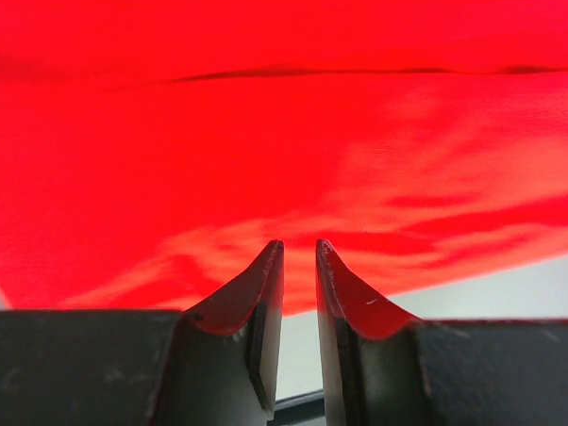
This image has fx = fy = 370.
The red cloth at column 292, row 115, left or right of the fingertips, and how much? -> left 3 millimeters
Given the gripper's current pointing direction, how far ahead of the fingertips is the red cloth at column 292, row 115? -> 35 millimeters
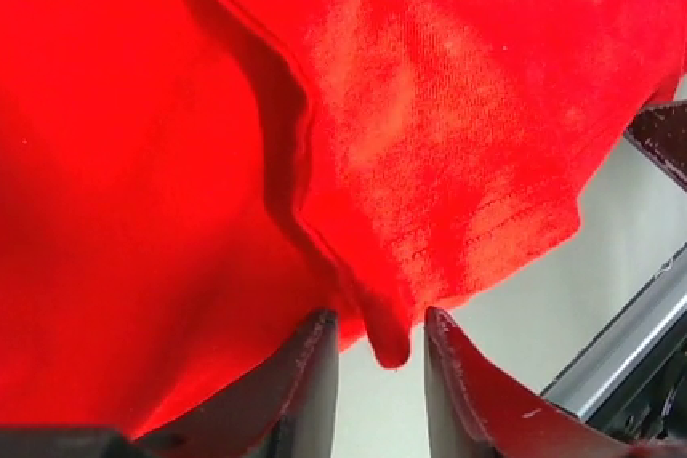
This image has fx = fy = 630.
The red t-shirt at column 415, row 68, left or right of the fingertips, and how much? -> right 8 millimeters
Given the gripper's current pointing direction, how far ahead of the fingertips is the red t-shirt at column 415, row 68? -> 41 millimeters
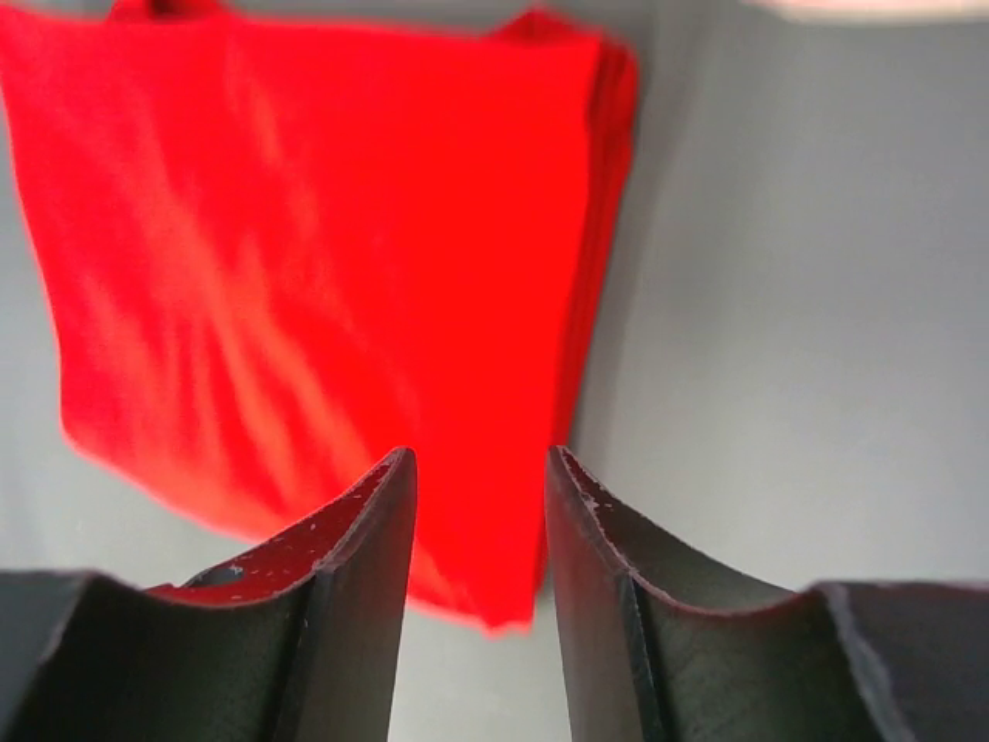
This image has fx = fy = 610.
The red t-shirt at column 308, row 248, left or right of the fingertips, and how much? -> left 61 millimeters
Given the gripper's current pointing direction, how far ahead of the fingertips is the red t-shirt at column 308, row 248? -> 90 millimeters
